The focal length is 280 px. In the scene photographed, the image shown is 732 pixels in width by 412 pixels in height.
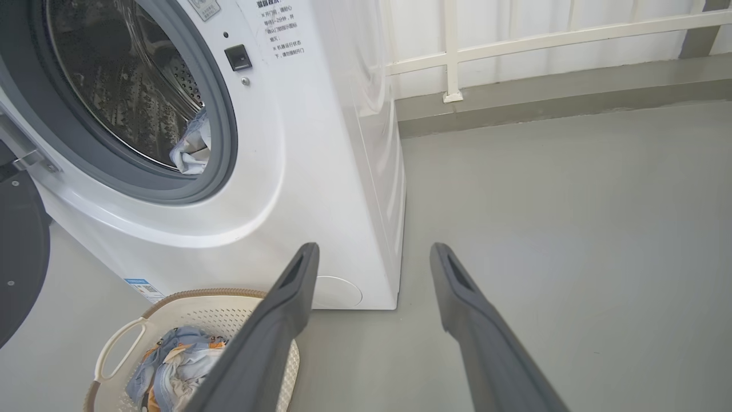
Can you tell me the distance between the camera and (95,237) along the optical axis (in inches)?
18.66

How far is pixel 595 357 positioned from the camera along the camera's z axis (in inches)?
14.92

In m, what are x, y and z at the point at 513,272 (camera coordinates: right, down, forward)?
(0.272, 0.124, 0.513)

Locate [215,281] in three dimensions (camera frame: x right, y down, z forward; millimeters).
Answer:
(-272, 141, 511)

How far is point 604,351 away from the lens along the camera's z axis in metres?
0.381

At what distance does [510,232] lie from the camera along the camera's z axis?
1.916ft

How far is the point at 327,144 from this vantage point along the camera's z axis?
11.62 inches

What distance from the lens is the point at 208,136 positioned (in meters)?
0.464

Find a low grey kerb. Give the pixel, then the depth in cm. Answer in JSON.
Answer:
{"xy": [542, 107], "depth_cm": 86.8}

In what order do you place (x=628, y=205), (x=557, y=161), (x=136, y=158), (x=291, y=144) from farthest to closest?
(x=557, y=161) > (x=628, y=205) > (x=136, y=158) > (x=291, y=144)

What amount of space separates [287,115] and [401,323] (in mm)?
388

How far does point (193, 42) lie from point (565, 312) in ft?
1.999

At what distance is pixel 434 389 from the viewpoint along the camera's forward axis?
0.399 meters

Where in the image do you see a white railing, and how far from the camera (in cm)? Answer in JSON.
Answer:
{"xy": [452, 52], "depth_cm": 90.8}

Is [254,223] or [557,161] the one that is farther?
[557,161]

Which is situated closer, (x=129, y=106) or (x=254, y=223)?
(x=254, y=223)

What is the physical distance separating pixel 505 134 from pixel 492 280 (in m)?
0.550

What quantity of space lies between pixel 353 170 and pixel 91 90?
50.8cm

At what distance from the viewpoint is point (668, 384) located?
1.082ft
